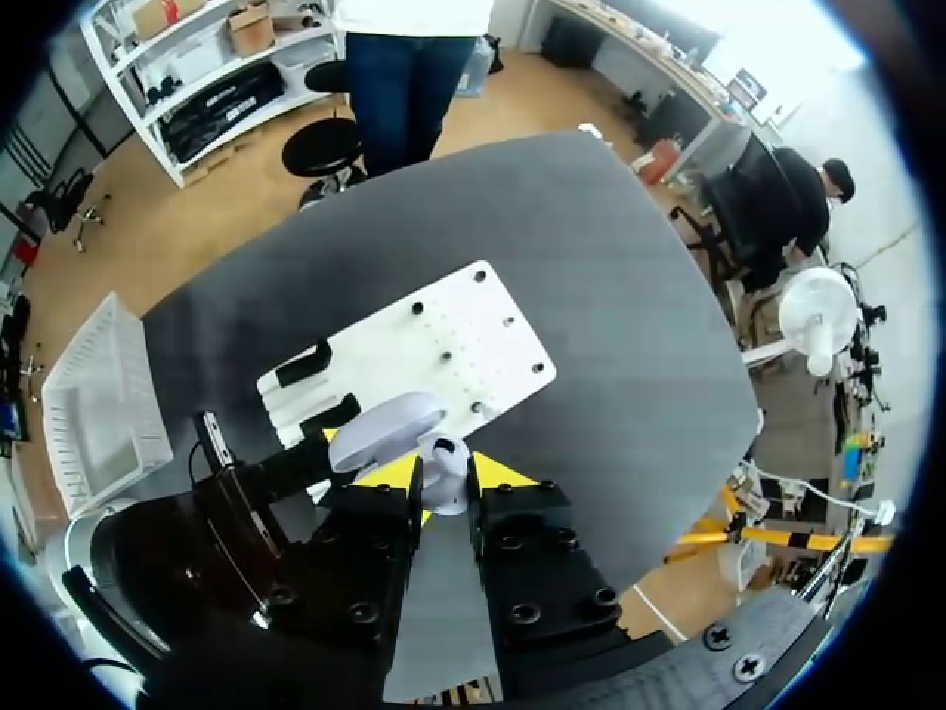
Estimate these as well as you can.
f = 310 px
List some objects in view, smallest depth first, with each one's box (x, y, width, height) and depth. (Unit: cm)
- white pegboard: [257, 262, 299, 186], 33.2 cm
- black office chair: [282, 61, 83, 149], 86.3 cm
- white shelf: [177, 92, 153, 78], 119.7 cm

